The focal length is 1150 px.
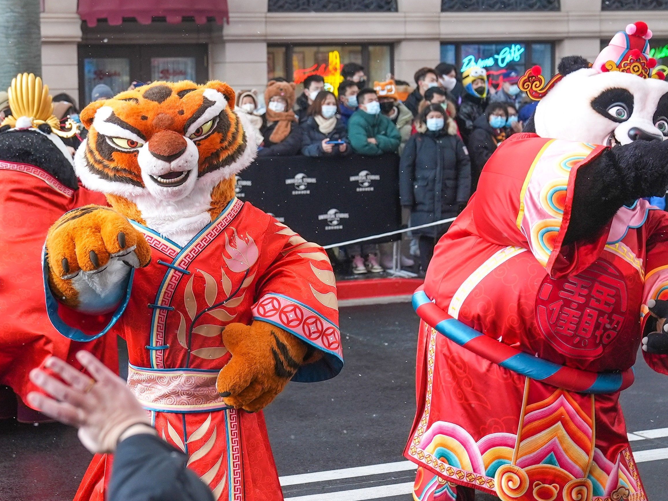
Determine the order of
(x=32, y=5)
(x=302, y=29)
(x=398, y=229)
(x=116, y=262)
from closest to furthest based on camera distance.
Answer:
(x=116, y=262) < (x=32, y=5) < (x=398, y=229) < (x=302, y=29)

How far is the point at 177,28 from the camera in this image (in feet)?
50.0

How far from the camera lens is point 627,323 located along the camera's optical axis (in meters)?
4.33

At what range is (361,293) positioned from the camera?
402 inches

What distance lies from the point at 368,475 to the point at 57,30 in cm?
1030

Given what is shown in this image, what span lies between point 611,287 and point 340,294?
6.00 meters

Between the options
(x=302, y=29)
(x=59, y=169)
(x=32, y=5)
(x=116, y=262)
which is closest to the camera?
(x=116, y=262)

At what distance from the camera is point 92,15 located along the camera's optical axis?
14.1m

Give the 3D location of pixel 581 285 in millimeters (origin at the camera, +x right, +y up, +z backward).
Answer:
(906, -128, -4245)

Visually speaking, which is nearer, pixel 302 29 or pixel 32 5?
pixel 32 5

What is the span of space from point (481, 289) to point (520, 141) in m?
0.58

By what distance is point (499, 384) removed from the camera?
14.6ft

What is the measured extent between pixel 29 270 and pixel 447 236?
2153 millimetres

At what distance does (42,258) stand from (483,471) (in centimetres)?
200

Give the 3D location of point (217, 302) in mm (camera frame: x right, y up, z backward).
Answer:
(-346, -154, -3419)

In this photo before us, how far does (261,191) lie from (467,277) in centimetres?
590

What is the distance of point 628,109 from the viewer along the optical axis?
4259 mm

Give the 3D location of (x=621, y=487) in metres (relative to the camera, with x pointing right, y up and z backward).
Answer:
(1.15, -0.94, -4.66)

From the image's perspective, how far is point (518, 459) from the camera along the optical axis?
4.39m

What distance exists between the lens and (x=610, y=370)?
14.6ft

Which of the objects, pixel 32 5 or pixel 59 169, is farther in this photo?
pixel 32 5

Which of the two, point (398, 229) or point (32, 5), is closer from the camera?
point (32, 5)

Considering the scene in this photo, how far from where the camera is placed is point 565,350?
4.29 m
